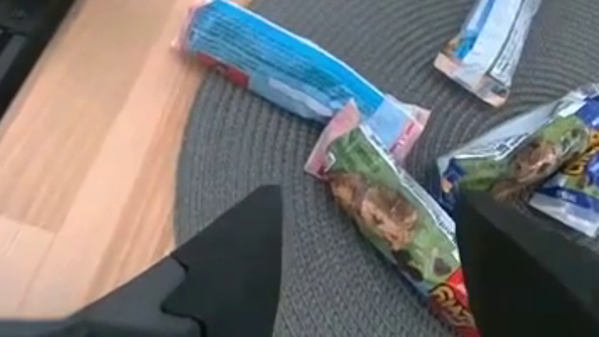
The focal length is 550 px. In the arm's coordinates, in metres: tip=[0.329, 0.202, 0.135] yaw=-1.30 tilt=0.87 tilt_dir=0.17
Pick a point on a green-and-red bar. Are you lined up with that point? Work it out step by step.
Green-and-red bar: pixel (397, 224)
Going straight down, the gripper lands at: (302, 330)
Gap right in the picture ≈ 0.037 m
Gap up in the picture ≈ 0.041 m
Picture right, in the arm's axes = (cos(yaw), sin(yaw)) = (cos(-1.30), sin(-1.30)) = (0.267, -0.964)
Picture up, in the arm's axes = (-sin(yaw), cos(yaw)) = (0.964, 0.267)
Move = gap right × picture right + gap up × picture up = 0.037 × (0.267, -0.964) + 0.041 × (0.964, 0.267) = (0.049, -0.025) m
New position = tip + move = (0.329, 0.202) + (0.049, -0.025) = (0.378, 0.177) m
Length of the move = √(0.049² + (-0.025)²) = 0.055 m
Lined up (within 0.02 m)? 0.055 ≥ 0.02, so no
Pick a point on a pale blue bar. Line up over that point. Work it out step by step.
Pale blue bar: pixel (287, 64)
Going straight down, the gripper lands at: (302, 330)
Gap right in the picture ≈ -0.012 m
Gap up in the picture ≈ 0.117 m
Picture right, in the arm's axes = (cos(yaw), sin(yaw)) = (cos(-1.30), sin(-1.30)) = (0.267, -0.964)
Picture up, in the arm's axes = (-sin(yaw), cos(yaw)) = (0.964, 0.267)
Move = gap right × picture right + gap up × picture up = -0.012 × (0.267, -0.964) + 0.117 × (0.964, 0.267) = (0.110, 0.043) m
New position = tip + move = (0.329, 0.202) + (0.110, 0.043) = (0.439, 0.245) m
Length of the move = √(0.110² + 0.043²) = 0.118 m
Lined up to begin with (within 0.02 m)? 0.118 ≥ 0.02, so no
